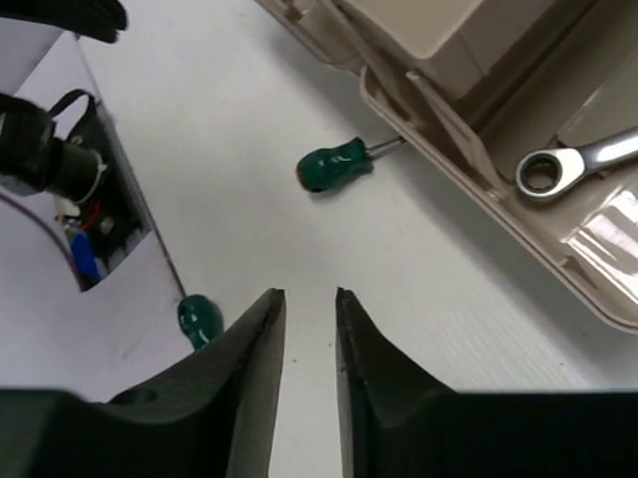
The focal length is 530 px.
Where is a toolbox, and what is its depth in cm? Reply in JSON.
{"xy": [563, 40], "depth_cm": 35.4}
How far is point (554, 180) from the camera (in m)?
0.333
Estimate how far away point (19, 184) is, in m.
0.519
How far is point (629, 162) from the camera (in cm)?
32.1
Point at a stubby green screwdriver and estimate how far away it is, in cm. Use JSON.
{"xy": [325, 170], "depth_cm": 41.6}
